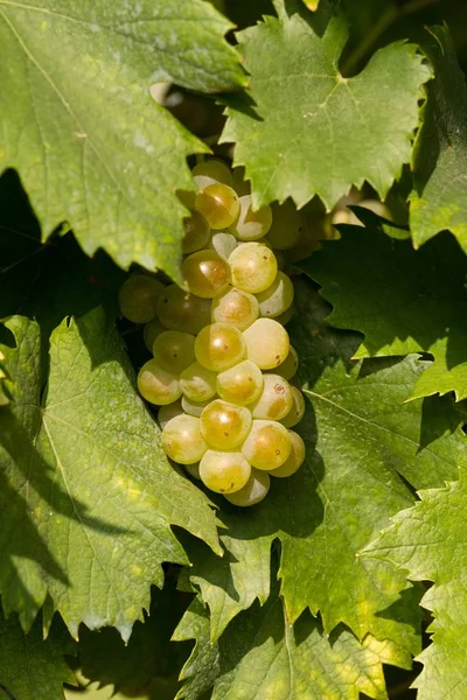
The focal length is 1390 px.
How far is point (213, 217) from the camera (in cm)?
42.4
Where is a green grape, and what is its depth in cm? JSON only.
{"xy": [183, 310], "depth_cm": 42.5}
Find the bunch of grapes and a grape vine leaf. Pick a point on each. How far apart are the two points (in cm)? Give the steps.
Bunch of grapes: at (224, 341), depth ≈ 42.2 cm
Grape vine leaf: at (335, 489), depth ≈ 46.2 cm
Difference across the image ≈ 6.1 cm
Depth difference = 46.2 - 42.2 = 4.0 cm
Straight-line distance = sqrt(difference across the image^2 + depth difference^2) = sqrt(6.1^2 + 4.0^2) = 7.3 cm
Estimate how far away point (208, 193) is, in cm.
42.5
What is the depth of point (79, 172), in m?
0.386
